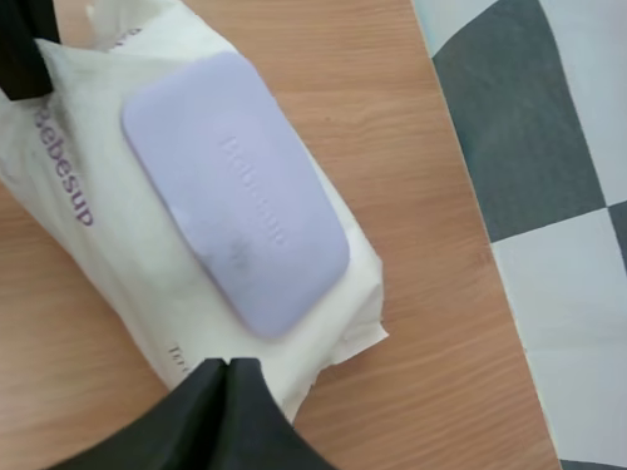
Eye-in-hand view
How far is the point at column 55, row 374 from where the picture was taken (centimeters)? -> 23.7 centimeters
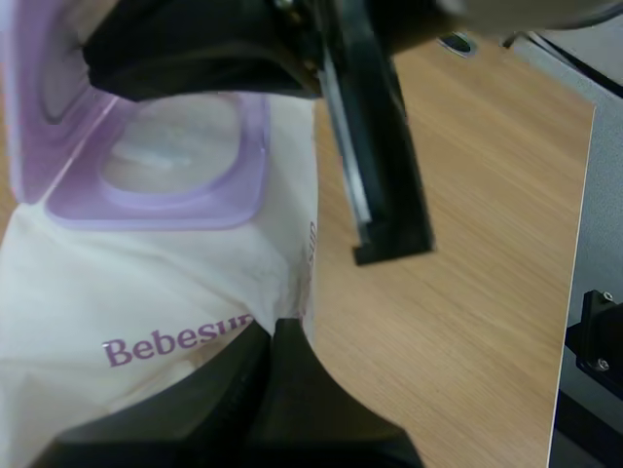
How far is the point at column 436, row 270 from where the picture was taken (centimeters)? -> 26.7 centimeters
